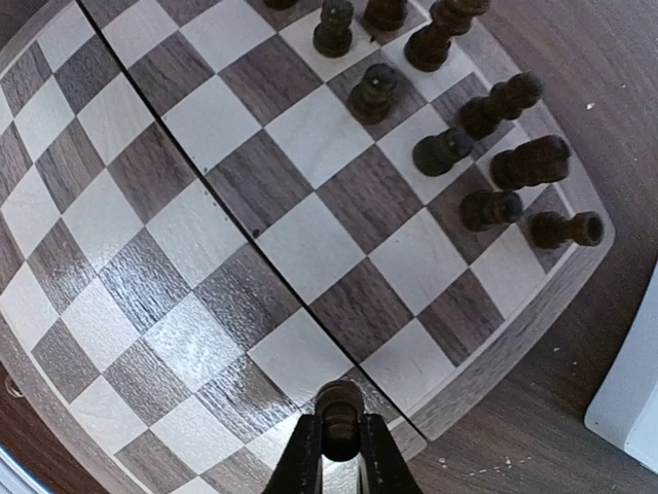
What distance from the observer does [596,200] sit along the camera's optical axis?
14.2 centimetres

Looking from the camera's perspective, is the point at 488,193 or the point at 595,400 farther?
the point at 595,400

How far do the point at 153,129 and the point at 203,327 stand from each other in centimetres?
7.9

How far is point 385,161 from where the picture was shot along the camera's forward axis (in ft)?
0.421

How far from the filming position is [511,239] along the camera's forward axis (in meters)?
0.135

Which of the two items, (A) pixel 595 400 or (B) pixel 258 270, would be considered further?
(A) pixel 595 400

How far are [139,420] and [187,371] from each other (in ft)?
0.120

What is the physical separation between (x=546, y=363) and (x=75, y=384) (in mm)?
242

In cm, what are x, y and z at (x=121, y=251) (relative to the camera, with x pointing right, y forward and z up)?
(-8.2, 11.8, -0.3)

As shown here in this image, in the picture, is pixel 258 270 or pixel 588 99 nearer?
pixel 258 270

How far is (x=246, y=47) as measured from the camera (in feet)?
0.399

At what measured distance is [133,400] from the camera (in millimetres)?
119

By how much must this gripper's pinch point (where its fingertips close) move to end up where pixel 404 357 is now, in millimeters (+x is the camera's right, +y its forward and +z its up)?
(26, 38, 10)

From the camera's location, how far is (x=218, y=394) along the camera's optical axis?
0.403 feet

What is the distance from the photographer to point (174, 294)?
0.120m

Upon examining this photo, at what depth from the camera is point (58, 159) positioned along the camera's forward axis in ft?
0.371

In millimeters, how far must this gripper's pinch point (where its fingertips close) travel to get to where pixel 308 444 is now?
24

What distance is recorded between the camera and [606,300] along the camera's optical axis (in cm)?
17.2

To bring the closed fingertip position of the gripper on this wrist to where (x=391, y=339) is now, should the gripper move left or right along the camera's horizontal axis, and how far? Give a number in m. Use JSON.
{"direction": "right", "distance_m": 0.020}

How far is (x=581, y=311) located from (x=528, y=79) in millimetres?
147

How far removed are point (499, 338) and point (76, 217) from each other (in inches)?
7.26

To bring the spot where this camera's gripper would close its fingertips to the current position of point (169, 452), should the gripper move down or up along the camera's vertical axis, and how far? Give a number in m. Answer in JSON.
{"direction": "down", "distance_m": 0.036}

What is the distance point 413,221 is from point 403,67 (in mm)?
64

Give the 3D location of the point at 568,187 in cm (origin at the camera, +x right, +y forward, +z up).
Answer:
(11.1, 13.9, 2.7)

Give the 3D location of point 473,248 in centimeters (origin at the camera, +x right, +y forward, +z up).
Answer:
(5.6, 13.3, -0.2)
